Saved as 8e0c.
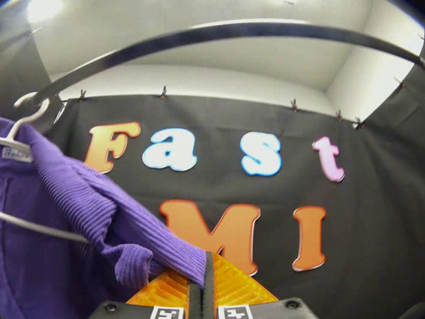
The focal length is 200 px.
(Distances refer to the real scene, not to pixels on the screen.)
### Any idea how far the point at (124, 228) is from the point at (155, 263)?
32 mm.

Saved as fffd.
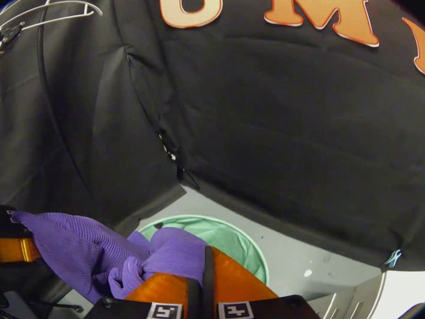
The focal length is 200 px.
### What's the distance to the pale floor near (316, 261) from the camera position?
672 mm.

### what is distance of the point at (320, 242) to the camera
723 mm.

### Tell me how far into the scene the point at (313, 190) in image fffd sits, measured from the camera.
655 mm.

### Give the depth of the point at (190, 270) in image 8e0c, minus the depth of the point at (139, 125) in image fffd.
-770 mm.

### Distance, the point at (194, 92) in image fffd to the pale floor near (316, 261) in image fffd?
1005 mm.

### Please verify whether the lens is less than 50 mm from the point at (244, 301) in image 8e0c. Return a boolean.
False

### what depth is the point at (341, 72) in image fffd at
413 mm.

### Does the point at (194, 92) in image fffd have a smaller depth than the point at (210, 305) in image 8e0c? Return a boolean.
False

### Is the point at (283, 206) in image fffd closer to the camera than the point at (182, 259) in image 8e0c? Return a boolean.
False

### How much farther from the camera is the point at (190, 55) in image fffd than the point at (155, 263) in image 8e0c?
539 mm.

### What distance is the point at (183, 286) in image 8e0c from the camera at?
83 mm.

